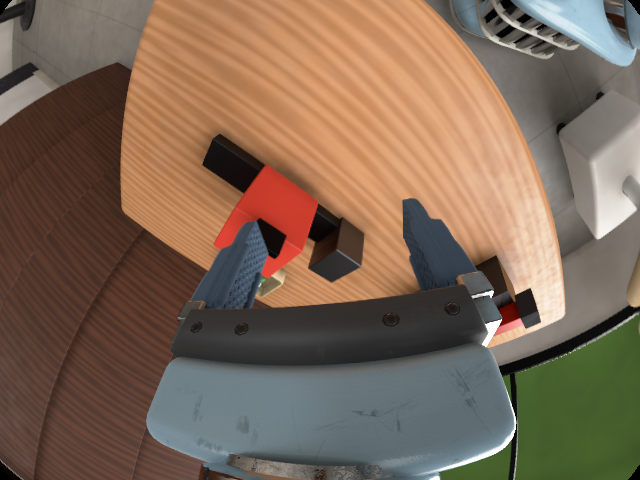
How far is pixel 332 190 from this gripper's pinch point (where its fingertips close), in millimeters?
192

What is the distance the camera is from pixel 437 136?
242mm

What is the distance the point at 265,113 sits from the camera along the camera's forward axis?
264 millimetres

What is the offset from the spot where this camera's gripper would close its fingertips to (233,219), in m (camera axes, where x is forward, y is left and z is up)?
(0.093, 0.102, 0.015)

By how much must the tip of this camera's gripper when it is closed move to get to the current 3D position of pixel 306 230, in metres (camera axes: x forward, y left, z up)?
(0.130, 0.023, 0.004)

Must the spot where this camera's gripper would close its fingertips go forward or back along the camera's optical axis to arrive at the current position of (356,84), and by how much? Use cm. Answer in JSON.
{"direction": "forward", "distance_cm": 6.7}

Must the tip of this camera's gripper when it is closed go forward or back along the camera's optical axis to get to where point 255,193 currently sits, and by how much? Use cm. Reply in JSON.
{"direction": "forward", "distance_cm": 10.6}

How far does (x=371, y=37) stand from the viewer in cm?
17.7

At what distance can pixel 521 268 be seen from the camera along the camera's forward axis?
0.360 metres

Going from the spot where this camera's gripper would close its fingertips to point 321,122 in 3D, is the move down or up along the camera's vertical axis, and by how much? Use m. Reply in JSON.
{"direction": "up", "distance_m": 0.135}

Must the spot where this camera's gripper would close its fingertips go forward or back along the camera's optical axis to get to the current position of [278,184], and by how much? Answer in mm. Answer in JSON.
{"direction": "forward", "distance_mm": 138}

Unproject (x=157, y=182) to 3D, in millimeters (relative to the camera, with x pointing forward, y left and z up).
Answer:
(383, 325, 115)

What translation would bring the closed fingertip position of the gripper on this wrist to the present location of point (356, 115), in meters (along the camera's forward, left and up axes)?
(0.095, -0.036, 0.138)

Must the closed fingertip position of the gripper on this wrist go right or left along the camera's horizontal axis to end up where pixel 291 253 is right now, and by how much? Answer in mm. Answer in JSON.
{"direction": "left", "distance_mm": 40}

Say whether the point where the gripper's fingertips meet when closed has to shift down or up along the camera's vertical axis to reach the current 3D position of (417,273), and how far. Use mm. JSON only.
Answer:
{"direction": "down", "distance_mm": 25}

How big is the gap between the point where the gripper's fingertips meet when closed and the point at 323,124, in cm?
17.3

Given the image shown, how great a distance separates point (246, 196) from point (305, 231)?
8.1cm

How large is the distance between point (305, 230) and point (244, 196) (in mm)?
83

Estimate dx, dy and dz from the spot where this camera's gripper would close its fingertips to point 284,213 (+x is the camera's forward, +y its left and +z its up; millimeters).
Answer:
(121, 49, 23)

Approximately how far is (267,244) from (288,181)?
0.116 meters
